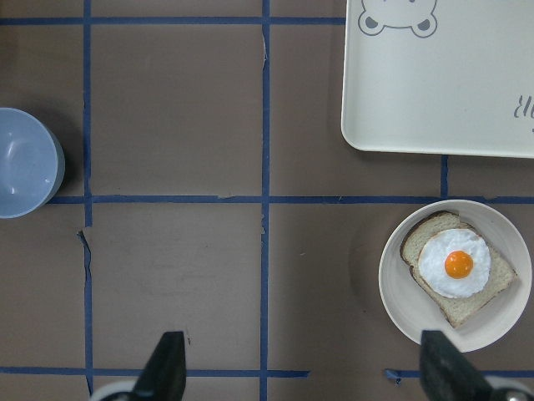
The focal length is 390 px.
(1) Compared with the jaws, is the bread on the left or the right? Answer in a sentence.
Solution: To center on the bread, the arm must translate right.
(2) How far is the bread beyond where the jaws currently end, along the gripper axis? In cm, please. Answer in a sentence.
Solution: The axial distance from the jaws to the bread is 33.8 cm.
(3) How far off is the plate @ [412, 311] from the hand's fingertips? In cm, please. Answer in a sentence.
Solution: The Euclidean distance from the gripper fingertips to the plate @ [412, 311] is 41.1 cm.
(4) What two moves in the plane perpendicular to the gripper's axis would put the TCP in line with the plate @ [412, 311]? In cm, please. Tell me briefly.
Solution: Go 17.7 cm right and 12.9 cm down.
